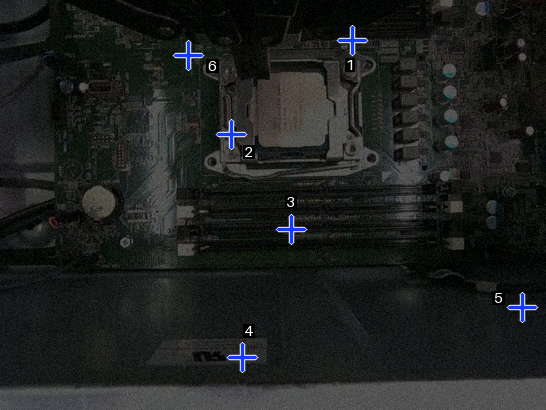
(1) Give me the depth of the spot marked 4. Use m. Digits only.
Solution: 0.086
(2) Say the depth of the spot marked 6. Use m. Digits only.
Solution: 0.202
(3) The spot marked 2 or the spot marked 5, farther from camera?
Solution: spot marked 2
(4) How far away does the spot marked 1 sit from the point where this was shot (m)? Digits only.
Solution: 0.201
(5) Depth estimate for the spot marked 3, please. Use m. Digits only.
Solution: 0.198
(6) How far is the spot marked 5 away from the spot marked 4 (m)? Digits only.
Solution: 0.111
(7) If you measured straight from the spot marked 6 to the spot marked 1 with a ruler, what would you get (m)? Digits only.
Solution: 0.099
